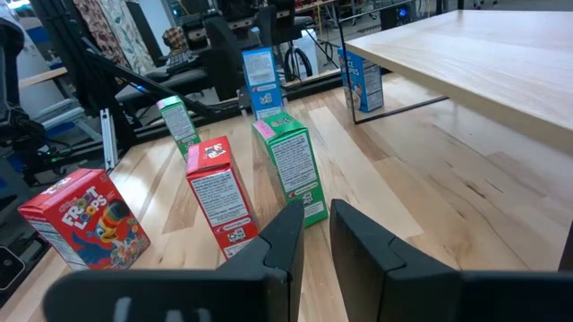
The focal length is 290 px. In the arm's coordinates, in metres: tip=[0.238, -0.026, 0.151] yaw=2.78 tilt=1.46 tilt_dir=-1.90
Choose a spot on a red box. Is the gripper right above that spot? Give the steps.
Red box: at (78, 214)
Spot straight below the gripper: below the image
Error right in the image ≈ -0.254 m
Error up in the image ≈ 0.154 m
Image right, in the arm's axes = (cos(yaw), sin(yaw)) = (cos(2.78), sin(2.78)) = (-0.935, 0.354)
Image up, in the arm's axes = (-sin(yaw), cos(yaw)) = (-0.354, -0.935)
Move = error right × image right + error up × image up = -0.254 × (-0.935, 0.354) + 0.154 × (-0.354, -0.935) = (0.183, -0.234) m
New position = tip + move = (0.238, -0.026) + (0.183, -0.234) = (0.421, -0.260) m
Length of the move = √(0.183² + (-0.234)²) = 0.297 m
Lined up (within 0.02 m)? 0.297 ≥ 0.02, so no
